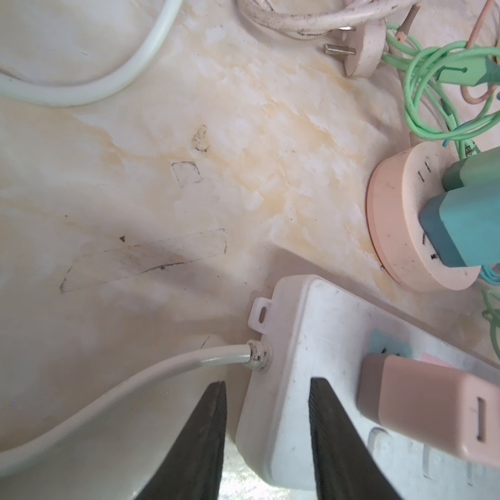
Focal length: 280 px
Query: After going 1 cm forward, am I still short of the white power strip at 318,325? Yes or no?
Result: yes
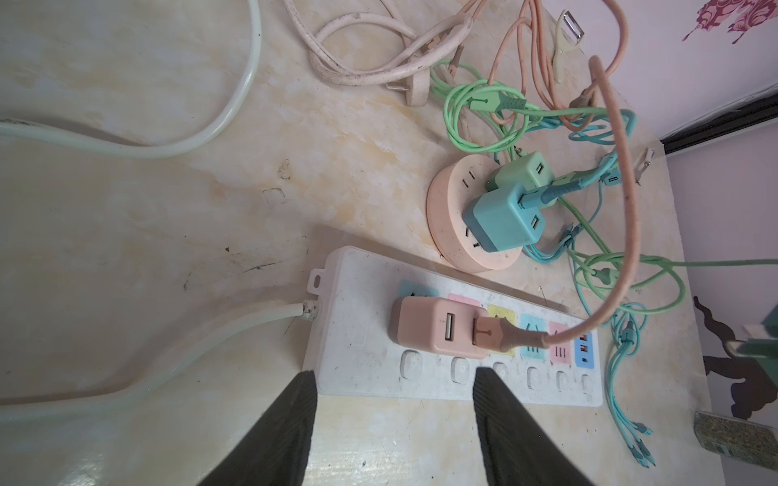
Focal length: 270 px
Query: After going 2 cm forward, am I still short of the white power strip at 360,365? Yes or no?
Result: yes
